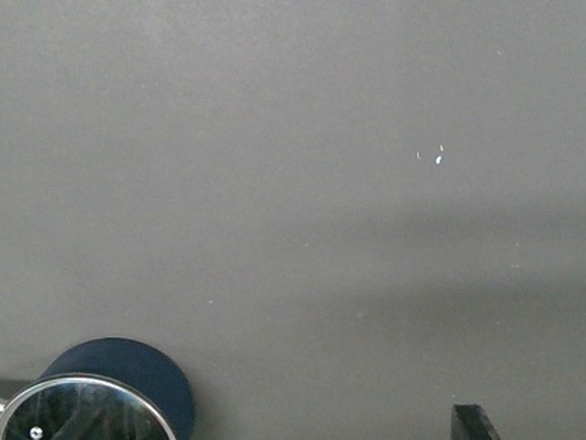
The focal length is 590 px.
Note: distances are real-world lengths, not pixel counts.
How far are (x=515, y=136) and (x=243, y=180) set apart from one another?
24.9 cm

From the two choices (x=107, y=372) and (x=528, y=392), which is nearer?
(x=107, y=372)

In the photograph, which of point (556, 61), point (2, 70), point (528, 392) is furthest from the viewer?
point (528, 392)

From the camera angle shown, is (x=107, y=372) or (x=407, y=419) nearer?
(x=107, y=372)

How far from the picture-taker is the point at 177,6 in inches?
19.93

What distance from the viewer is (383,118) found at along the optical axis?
517mm

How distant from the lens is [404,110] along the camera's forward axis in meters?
0.514

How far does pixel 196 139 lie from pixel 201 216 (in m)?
0.071

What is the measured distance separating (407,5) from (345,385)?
36.2 cm

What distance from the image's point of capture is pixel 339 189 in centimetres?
53.5

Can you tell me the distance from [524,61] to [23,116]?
44.9 centimetres

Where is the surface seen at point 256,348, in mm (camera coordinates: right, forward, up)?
(-35, 578, -127)

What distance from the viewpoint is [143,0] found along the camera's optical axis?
0.507m

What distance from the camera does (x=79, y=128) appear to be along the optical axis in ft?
1.762

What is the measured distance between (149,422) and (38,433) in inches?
3.92

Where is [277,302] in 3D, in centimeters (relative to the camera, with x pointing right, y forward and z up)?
(-1.4, 56.5, -7.9)

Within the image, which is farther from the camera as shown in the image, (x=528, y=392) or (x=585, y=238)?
(x=528, y=392)

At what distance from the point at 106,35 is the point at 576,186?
44.1 cm

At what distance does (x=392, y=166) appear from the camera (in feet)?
1.729

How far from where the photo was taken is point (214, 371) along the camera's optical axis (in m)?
0.588

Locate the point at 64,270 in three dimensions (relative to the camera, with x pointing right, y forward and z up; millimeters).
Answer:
(-220, 571, -49)

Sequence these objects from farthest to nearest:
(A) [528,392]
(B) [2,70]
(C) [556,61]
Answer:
(A) [528,392] → (B) [2,70] → (C) [556,61]

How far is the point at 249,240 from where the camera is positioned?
55.2cm
